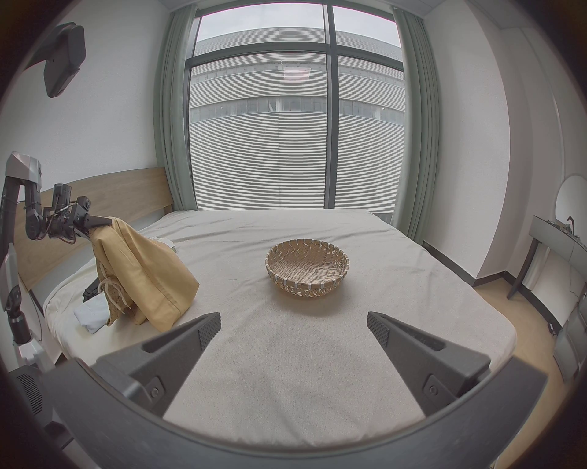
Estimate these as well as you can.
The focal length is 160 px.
1. Estimate how far the spot at pixel (364, 206) lies from the spot at pixel (338, 160) in the physical scene. Answer in metres.
0.52 m
2. Quick one: depth of the spot at pixel (338, 160)? Answer in metres.
1.33 m
3. Which has the larger depth value, the spot at pixel (347, 133) or the spot at pixel (364, 206)?
the spot at pixel (364, 206)
4. If I'm looking through this camera, how far away is the spot at pixel (170, 194)? Answer in metres.
1.35 m
5. The spot at pixel (357, 174) is how far from the spot at pixel (210, 134)? Answer in metres.
1.48 m
6. In this photo, does the spot at pixel (265, 168) lie less than 0.77 m from the point the shot was taken from?
no
7. Find the real distance, not the image one, between the spot at pixel (265, 168) and the spot at pixel (170, 194). Answer in metres.
1.02 m
